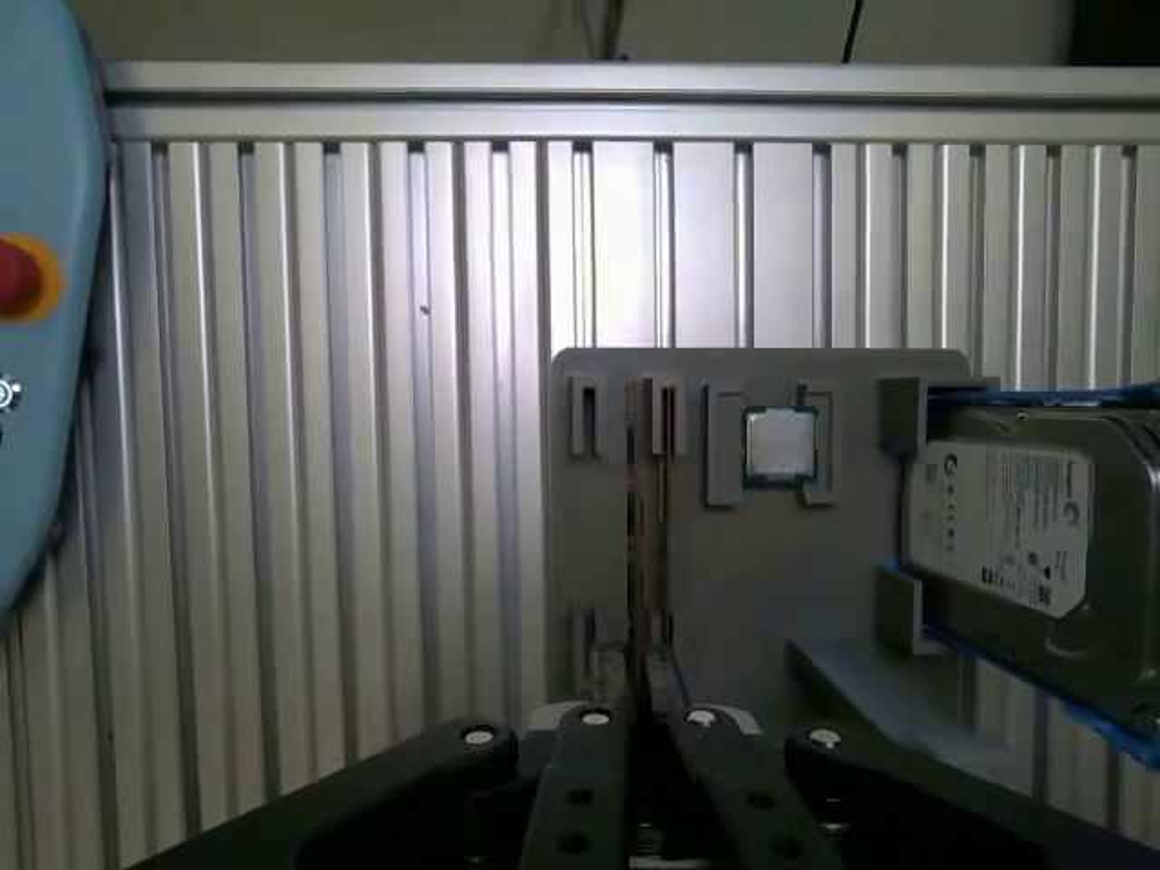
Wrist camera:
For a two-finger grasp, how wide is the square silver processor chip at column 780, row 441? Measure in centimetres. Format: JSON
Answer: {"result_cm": 3.3}
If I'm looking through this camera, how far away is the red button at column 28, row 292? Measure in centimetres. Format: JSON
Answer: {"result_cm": 29.3}
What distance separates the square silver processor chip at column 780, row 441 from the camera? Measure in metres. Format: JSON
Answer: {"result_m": 0.334}
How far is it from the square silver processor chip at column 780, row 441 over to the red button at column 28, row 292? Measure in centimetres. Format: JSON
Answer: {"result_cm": 33.0}
